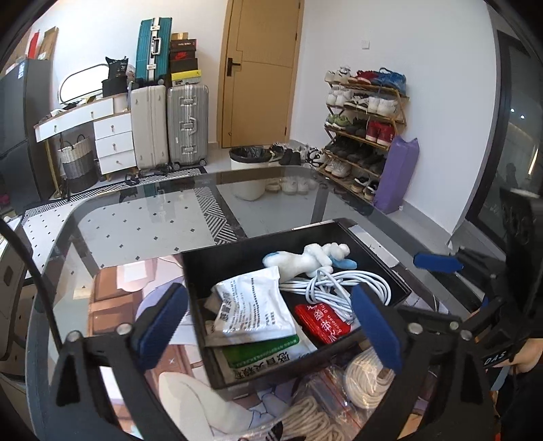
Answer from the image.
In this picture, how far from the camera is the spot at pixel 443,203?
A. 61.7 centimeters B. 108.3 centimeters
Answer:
B
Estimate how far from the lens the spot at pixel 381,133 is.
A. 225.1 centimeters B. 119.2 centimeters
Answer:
B
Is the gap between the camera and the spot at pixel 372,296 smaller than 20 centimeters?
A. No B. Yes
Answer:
B
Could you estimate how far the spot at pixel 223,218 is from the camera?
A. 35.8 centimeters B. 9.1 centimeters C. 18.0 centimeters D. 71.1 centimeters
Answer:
A
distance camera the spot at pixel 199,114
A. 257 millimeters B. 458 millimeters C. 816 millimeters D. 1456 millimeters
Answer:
D
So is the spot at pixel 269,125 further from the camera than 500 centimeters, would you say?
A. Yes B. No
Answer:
B
